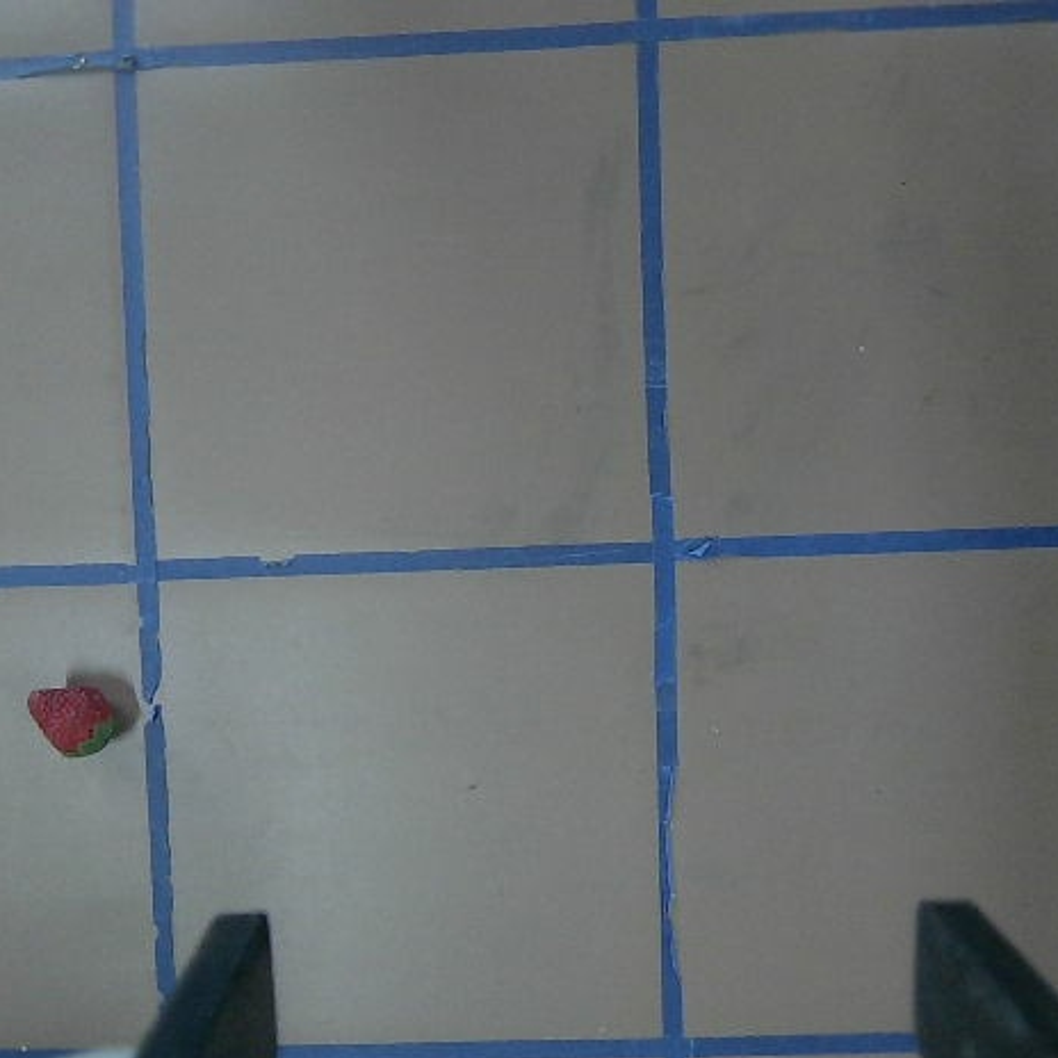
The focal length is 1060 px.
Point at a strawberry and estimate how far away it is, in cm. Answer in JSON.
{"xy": [76, 719], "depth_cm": 47.7}
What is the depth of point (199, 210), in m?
0.490
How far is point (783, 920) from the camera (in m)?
0.500
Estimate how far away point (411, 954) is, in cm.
50.7
